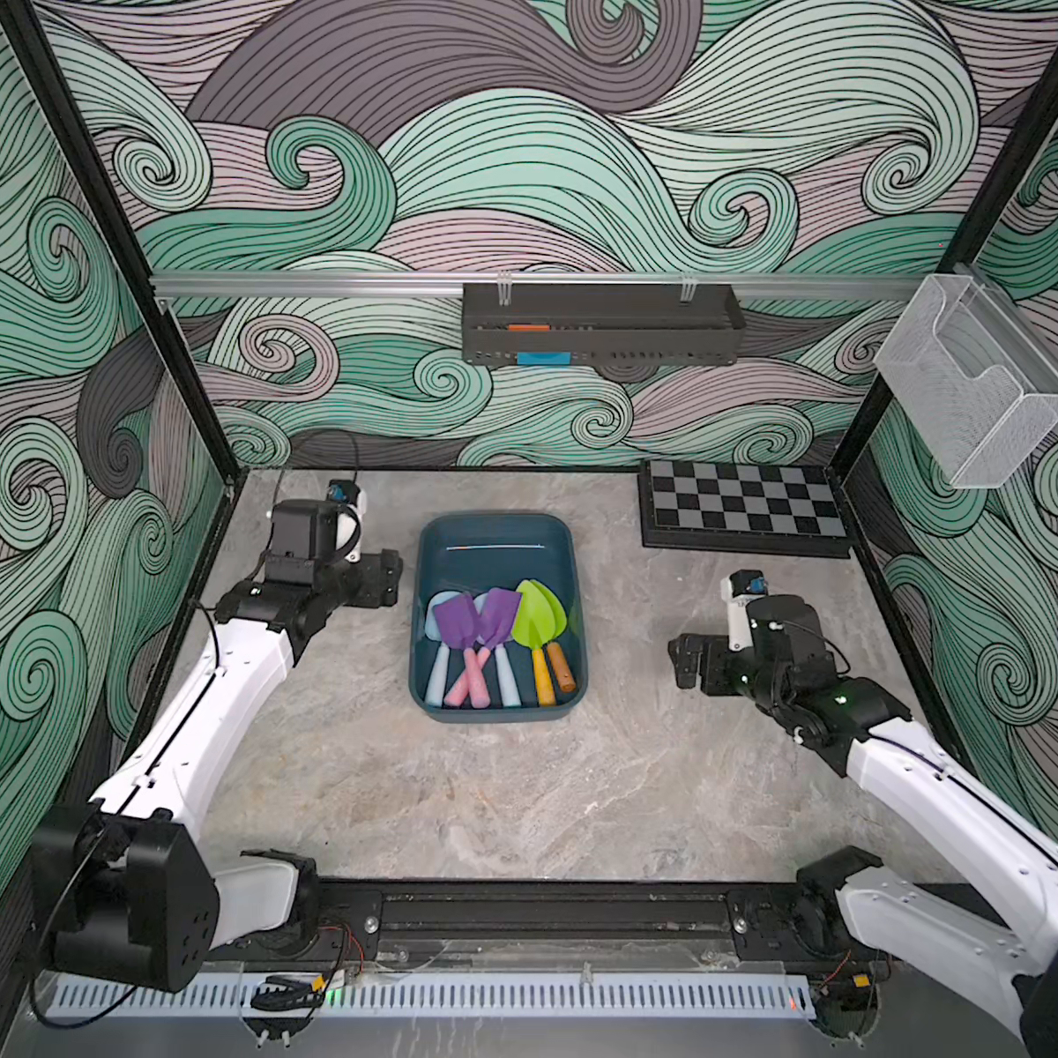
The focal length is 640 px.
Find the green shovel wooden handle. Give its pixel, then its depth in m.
(555, 603), 1.022 m
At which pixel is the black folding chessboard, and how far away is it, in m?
(774, 507), 1.125 m
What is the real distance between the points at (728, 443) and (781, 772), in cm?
62.1
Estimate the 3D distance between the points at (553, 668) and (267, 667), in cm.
50.2
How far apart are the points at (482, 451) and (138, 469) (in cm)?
58.5
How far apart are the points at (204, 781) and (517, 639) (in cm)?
57.2
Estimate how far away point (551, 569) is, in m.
1.081
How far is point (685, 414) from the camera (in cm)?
119.1
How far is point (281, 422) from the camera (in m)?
1.193
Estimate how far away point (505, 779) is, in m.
0.861
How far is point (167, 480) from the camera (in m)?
1.067
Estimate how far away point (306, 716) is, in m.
0.921
